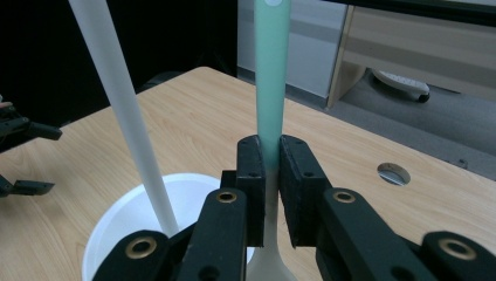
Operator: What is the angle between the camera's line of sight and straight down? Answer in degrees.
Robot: About 50°
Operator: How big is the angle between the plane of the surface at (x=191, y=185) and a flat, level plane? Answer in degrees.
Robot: About 3°
